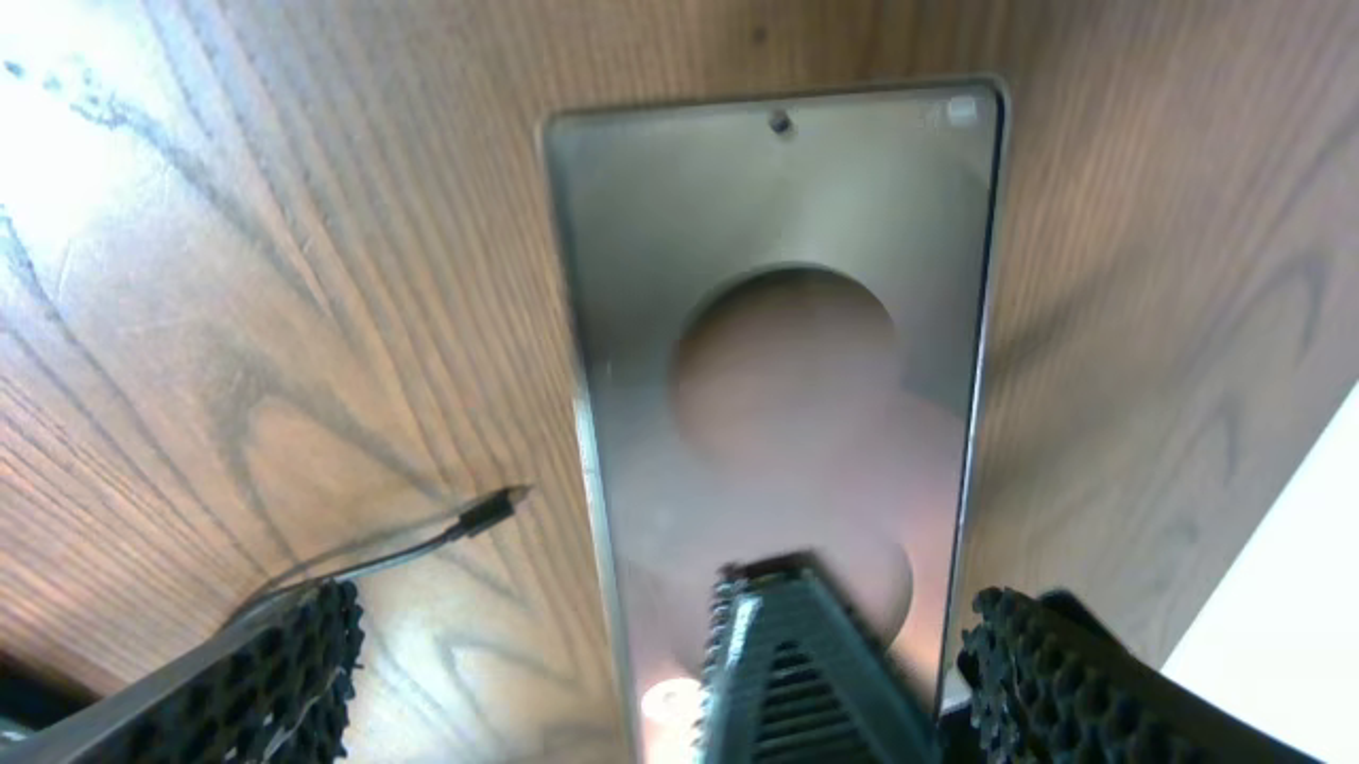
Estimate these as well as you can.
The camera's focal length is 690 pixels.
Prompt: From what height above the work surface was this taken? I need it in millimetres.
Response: The camera is at 213mm.

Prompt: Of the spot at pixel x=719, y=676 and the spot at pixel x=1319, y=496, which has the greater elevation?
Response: It's the spot at pixel x=719, y=676.

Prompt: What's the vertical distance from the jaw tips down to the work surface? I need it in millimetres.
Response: The tips are 165mm up.

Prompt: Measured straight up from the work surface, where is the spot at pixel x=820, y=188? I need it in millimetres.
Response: Its height is 117mm.

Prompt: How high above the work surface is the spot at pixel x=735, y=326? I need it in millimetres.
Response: It's 121mm up.

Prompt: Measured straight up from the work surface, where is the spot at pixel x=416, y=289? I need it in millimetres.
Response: It's 0mm up.

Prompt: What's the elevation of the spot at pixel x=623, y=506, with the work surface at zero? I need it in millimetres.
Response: It's 127mm up.

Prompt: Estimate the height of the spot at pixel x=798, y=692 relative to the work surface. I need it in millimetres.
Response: It's 155mm up.

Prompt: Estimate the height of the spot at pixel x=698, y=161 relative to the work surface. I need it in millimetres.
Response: Its height is 112mm.

